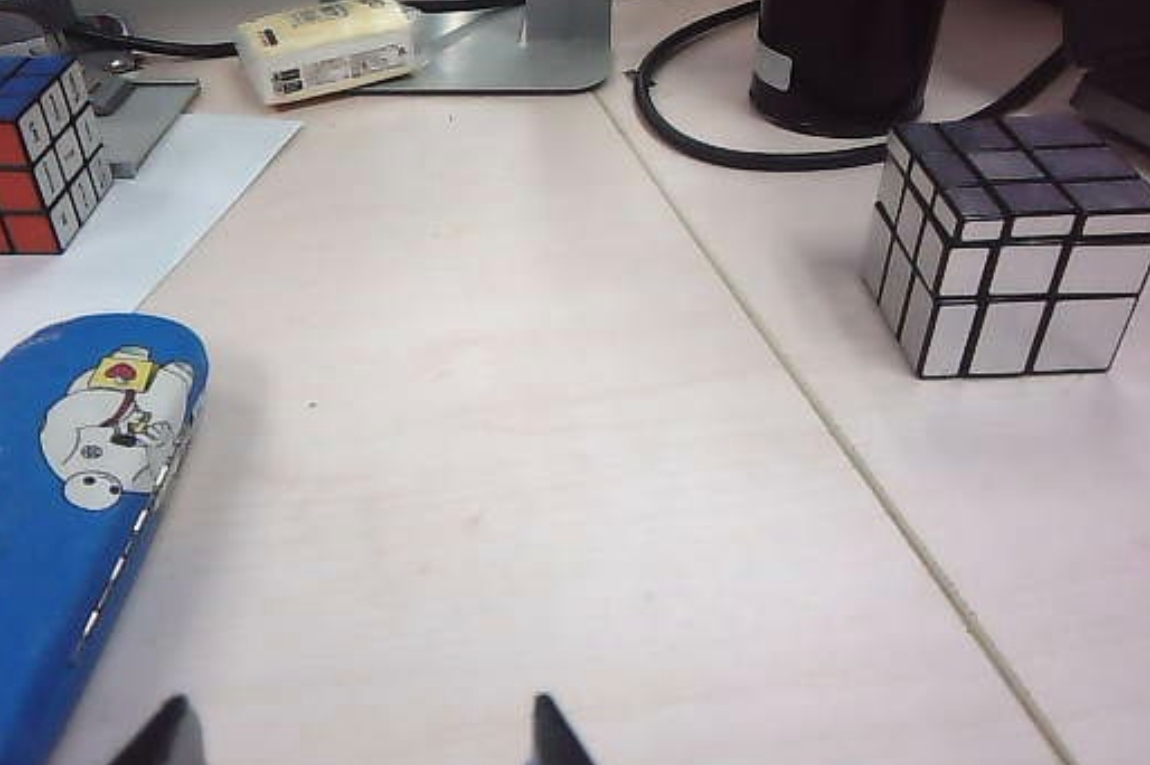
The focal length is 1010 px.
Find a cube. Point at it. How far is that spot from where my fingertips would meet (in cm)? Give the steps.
Where the fingertips would meet: pixel (360, 703), depth ~ 9.6 cm
Cube: pixel (1012, 242), depth ~ 28.3 cm
Forward = object depth - fingertip depth = 28.3 - 9.6 = 18.7 cm
Right of the fingertips ~ 16.3 cm
Down from the fingertips ~ -5.5 cm
Straight-line distance = sqrt(forward**2 + right**2 + down**2) = sqrt(18.7**2 + 16.3**2 + (-5.5)**2) = 25.4 cm
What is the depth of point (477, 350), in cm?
33.5
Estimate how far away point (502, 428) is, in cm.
30.5
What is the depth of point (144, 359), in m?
0.293
